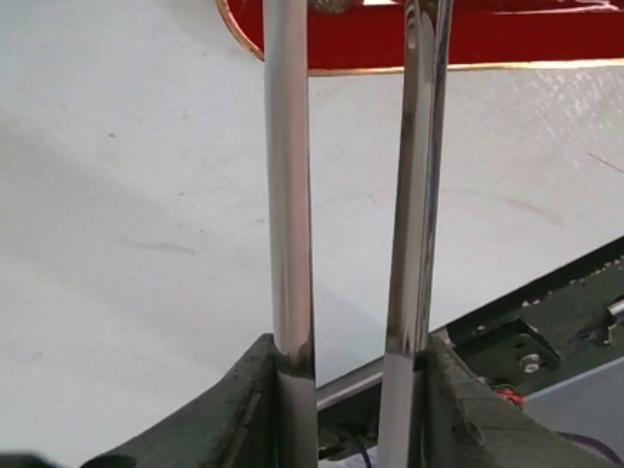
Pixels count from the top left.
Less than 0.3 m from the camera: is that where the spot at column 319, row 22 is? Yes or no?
Yes
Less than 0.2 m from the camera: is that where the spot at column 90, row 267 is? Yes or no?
No
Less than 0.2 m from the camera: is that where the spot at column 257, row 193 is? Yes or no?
No
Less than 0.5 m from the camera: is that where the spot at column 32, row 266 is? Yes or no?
Yes
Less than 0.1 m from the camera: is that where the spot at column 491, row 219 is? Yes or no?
No
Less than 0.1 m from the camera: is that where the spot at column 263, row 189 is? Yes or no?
No
